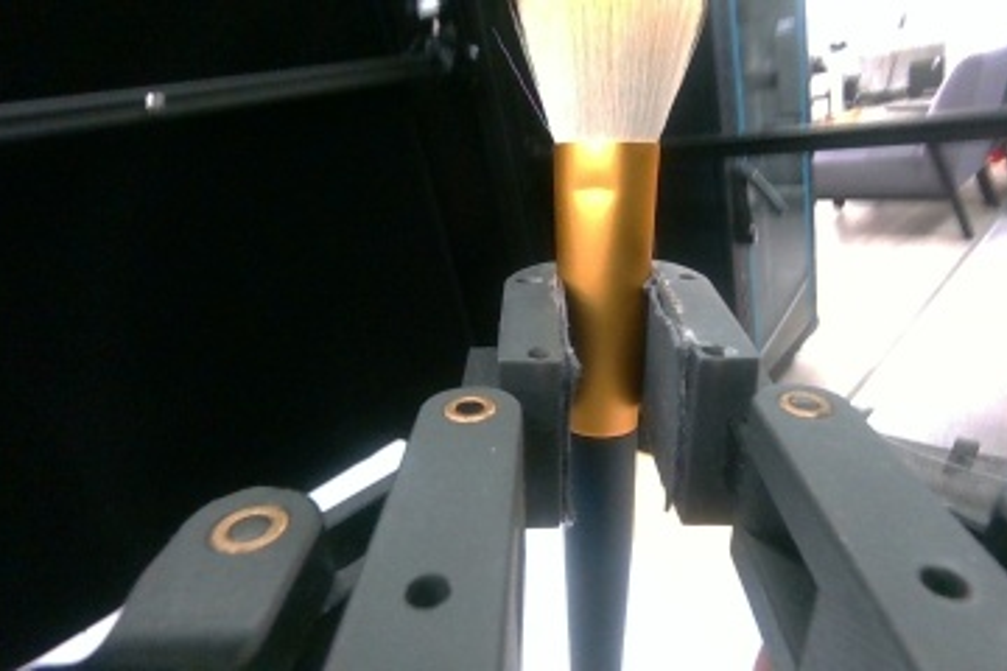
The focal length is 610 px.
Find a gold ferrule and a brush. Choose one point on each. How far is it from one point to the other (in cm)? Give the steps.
Gold ferrule: at (605, 171), depth ≈ 9.5 cm
Brush: at (605, 48), depth ≈ 9.0 cm
Offset across the image ≈ 1.7 cm
Depth offset = 9.5 − 9.0 = 0.5 cm
Total distance = √(offset across the image² + depth offset²) = √(1.7² + 0.5²) = 1.8 cm
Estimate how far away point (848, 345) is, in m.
2.089
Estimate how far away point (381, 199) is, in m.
1.240
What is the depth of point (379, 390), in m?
1.272
